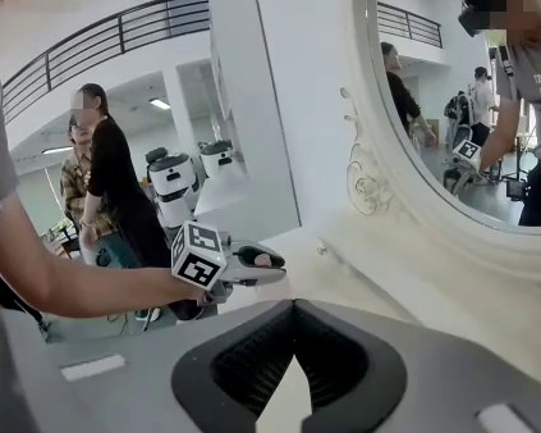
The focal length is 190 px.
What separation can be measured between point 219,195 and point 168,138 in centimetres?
340.0

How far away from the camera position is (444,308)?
8.82 inches

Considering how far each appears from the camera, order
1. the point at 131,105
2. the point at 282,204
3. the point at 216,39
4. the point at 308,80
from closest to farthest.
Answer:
the point at 308,80, the point at 216,39, the point at 282,204, the point at 131,105

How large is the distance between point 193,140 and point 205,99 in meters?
1.233

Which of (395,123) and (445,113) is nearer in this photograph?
(445,113)

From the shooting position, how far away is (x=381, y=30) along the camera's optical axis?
0.228 metres

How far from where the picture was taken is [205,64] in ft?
8.480

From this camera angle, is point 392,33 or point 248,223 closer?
point 392,33

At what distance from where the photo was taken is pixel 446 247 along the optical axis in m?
0.248

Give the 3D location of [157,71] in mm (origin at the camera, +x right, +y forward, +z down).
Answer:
(-1823, 2353, -2177)

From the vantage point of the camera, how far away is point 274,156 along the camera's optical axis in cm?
110.1

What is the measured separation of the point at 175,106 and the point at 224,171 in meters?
1.487

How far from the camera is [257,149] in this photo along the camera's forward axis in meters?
1.065

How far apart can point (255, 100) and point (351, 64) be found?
773mm

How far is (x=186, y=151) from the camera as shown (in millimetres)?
2873

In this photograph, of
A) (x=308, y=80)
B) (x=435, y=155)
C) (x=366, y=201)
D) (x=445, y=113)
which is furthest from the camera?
(x=308, y=80)

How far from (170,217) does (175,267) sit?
6.939ft

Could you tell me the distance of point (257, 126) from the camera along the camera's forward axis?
1.010 metres

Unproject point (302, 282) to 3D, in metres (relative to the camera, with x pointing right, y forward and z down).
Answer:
(0.075, 0.459, 0.162)

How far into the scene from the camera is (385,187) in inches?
13.81

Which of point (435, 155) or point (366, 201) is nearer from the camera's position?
point (435, 155)

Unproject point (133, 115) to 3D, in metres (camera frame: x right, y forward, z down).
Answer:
(-3.021, 3.473, -2.069)

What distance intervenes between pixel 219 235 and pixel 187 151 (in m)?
2.993
